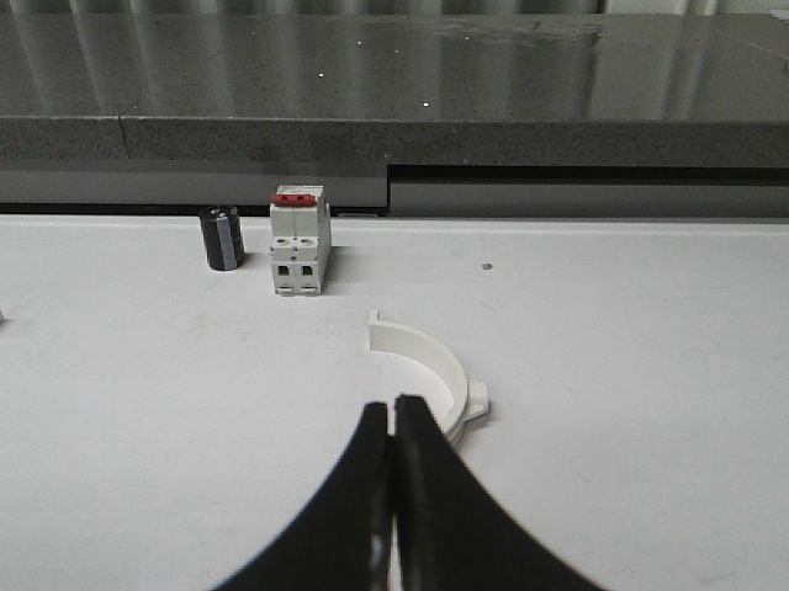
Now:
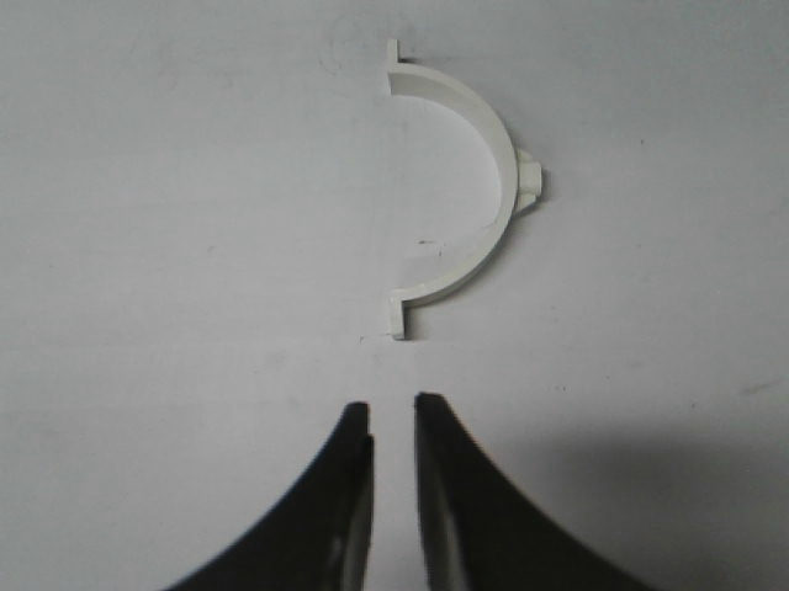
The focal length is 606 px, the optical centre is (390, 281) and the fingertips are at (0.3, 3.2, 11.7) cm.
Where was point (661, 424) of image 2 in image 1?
out of view
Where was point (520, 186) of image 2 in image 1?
[470, 396]
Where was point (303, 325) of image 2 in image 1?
[261, 503]
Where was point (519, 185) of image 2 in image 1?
[468, 396]
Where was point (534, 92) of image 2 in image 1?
[482, 356]
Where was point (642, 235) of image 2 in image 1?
[577, 449]
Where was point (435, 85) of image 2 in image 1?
[406, 335]
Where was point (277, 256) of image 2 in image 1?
[251, 447]
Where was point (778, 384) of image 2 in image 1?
[732, 575]
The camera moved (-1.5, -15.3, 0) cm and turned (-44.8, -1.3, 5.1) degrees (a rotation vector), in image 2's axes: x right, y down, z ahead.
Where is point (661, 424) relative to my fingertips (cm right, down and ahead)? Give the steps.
Match in image 1: out of view, so can't triangulate
Estimated depth ≈ 27.1 cm
Right of the camera ≈ 12.0 cm
Down from the camera ≈ 6.3 cm
Offset = (right, down, depth) - fingertips = (12.0, 6.3, 27.1) - (0.3, 3.2, 11.7) = (11.7, 3.1, 15.4) cm
Between the fingers? no
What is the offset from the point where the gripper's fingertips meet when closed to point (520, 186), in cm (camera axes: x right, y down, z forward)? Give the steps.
Match in image 1: (470, 396)
Lens distortion: small
Corrected for the turn = (470, 396) rotated by (44.8, 1.3, -5.1) degrees = (488, -140)
Disparity in y = -140 - 186 = -326 px
Pixels from centre = -140 - 281 = -421 px
Depth = (focal length · move down - pixels from centre · move ahead) / disparity = (606 · (-15.3) - (-421) · 0) / (-326) = (-9271.8 - 0) / (-326) = -9271.8 / (-326) = 28.4 cm
Right of the camera = (x - centre x) · depth / focal length = (520 - 390) · 28.4 / 606 = 6.1 cm
Down from the camera = (y - centre y) · depth / focal length = (186 - 281) · 28.4 / 606 = -4.5 cm
Offset = (right, down, depth) - fingertips = (6.1, -4.5, 28.4) - (0.3, 3.2, 11.7) = (5.8, -7.7, 16.7) cm
Between the fingers? no
